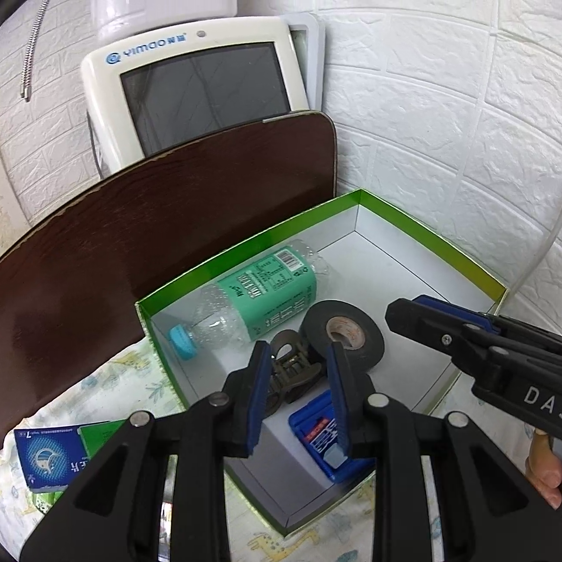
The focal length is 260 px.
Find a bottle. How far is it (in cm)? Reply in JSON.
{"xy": [259, 298], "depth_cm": 20.9}
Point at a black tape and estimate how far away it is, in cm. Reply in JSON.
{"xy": [343, 333], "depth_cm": 21.5}
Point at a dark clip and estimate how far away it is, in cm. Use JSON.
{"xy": [289, 368], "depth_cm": 17.9}
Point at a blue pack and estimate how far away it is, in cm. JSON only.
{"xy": [328, 440], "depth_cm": 14.0}
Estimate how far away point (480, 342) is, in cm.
8.5
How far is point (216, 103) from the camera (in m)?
0.191
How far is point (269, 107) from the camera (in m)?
0.226
